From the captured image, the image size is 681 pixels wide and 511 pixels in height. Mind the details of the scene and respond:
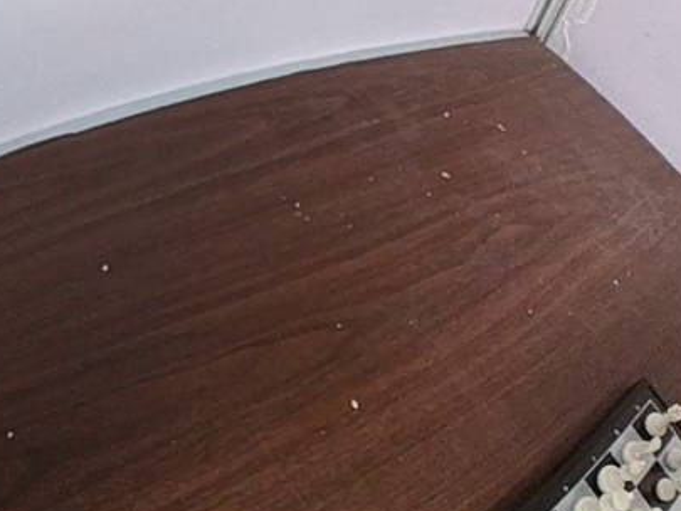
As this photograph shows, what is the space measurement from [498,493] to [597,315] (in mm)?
181

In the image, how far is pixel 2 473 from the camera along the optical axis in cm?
24.9

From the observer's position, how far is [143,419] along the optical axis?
0.950ft

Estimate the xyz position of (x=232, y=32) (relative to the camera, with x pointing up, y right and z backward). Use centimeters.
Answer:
(19.8, -9.1, -46.9)

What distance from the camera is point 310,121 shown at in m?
0.471

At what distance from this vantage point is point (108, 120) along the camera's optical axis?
422 millimetres

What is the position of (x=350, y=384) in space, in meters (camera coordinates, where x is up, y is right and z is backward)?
(-0.077, 0.006, -0.334)

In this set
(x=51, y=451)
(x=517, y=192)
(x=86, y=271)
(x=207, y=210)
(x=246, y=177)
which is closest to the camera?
(x=51, y=451)

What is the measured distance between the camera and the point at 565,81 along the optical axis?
640 millimetres

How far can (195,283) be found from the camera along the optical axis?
13.80 inches

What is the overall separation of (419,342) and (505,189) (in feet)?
0.609

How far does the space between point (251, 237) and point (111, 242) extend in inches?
3.72

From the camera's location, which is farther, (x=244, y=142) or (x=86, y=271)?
(x=244, y=142)

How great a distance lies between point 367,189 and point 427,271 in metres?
0.083

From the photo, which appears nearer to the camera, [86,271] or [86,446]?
[86,446]

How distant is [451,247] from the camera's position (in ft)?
1.382

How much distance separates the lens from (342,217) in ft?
1.355

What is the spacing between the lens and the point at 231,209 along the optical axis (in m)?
0.393

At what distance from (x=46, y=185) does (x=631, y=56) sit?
698mm

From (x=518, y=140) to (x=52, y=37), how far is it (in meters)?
0.422

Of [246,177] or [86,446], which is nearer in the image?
[86,446]

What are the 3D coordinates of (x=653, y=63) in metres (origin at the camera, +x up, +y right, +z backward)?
(0.253, 0.405, -0.635)

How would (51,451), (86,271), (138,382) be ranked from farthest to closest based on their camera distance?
(86,271), (138,382), (51,451)
